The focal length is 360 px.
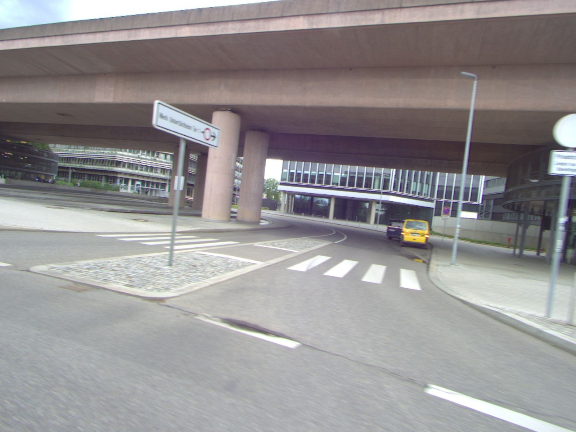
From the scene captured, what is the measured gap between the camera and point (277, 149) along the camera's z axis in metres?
39.8

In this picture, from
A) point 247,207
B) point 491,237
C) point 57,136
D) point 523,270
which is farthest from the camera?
point 57,136

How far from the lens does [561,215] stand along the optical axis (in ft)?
89.1

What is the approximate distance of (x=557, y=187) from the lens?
69.7 feet

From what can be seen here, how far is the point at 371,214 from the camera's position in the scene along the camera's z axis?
66316 millimetres

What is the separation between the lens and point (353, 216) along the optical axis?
76.0 metres

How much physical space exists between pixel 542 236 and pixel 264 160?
28.8 m

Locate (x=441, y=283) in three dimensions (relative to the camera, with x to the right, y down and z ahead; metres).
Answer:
(4.56, 1.92, 10.42)

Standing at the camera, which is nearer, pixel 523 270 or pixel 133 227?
pixel 133 227

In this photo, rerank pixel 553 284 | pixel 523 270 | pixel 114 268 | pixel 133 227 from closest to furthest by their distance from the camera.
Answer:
pixel 114 268, pixel 553 284, pixel 133 227, pixel 523 270

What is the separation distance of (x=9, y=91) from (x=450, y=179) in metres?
66.5

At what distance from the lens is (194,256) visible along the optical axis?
9.55m

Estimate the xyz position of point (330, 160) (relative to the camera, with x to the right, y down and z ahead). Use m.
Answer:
(4.97, -6.25, 41.25)

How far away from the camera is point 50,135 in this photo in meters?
54.9

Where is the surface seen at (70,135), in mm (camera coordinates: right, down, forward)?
(-31857, -11276, 53056)

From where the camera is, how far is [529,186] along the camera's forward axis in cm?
2375

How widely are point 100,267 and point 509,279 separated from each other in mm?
13291

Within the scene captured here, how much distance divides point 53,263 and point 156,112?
139 inches

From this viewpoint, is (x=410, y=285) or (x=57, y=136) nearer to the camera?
(x=410, y=285)

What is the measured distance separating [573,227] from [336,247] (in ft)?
67.5

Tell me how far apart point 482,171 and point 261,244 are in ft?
99.7

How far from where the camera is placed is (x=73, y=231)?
12.4 metres

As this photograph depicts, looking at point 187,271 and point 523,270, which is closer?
point 187,271
